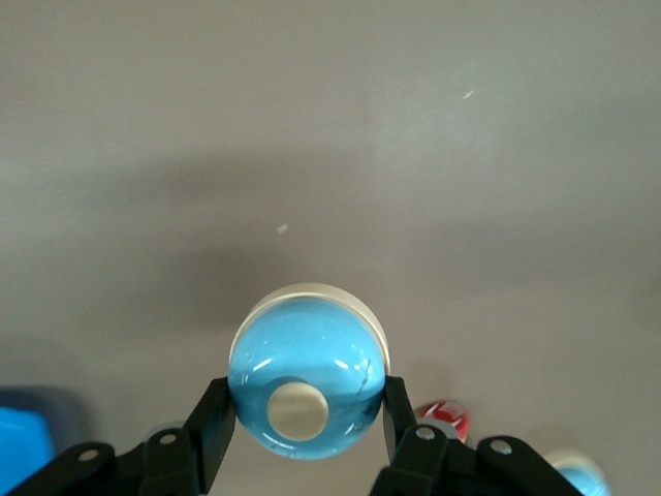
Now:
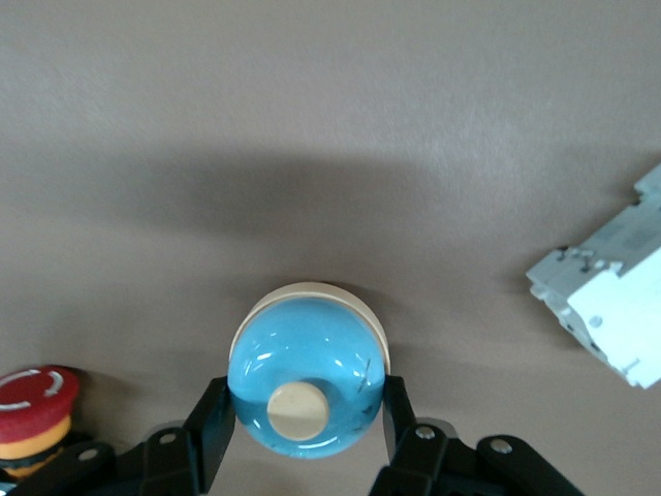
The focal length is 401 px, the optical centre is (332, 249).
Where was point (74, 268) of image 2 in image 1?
[449, 348]
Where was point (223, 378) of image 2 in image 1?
on the gripper
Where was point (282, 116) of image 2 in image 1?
[553, 251]
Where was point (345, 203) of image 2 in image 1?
[587, 283]
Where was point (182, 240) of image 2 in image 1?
[506, 320]
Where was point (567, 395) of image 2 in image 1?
out of view
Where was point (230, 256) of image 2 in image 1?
[532, 322]
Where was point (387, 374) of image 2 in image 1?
on the gripper
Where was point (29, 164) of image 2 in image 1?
[423, 303]
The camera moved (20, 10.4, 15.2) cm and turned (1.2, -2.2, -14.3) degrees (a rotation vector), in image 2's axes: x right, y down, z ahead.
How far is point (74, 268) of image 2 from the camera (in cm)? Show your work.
Same point in image 1: (449, 348)
Lens distortion: small
Without the rotation = (449, 348) rotated by (-1.2, 2.2, 14.3) degrees = (437, 386)
Parallax in x = 437 − 74 = 363 px
Pixels from centre = 437 − 332 = 105 px
Depth = (focal length × move right − pixels from centre × move ahead) ÷ parallax = (401 × 20 − 105 × 15.2) ÷ 363 = (8020 − 1596) ÷ 363 = 6424 ÷ 363 = 17.7 cm
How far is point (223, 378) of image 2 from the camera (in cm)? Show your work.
Same point in image 1: it moves with the camera, so can't triangulate
Estimated depth ≈ 15.5 cm
